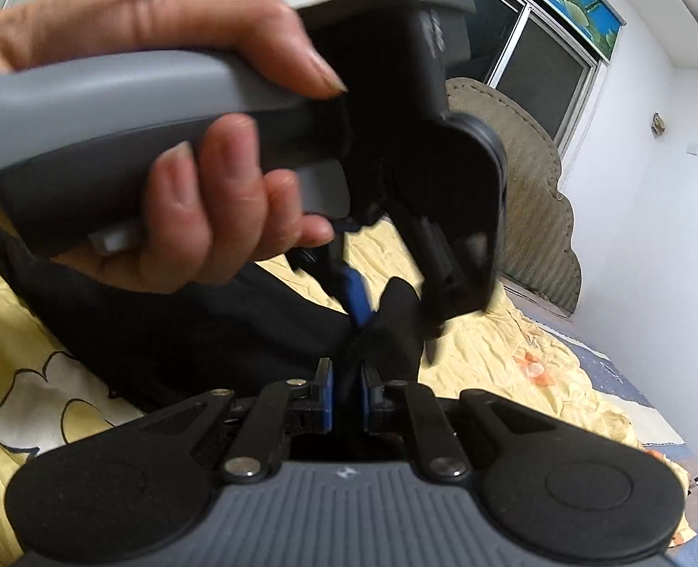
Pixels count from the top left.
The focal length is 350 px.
### Report the depth value at the spot at 581,266. Answer in m. No need to be exact.
1.8m

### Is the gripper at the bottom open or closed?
It is nearly closed, with only a narrow gap between its fingertips.

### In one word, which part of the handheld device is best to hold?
Handle

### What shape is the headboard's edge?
Curved and scalloped

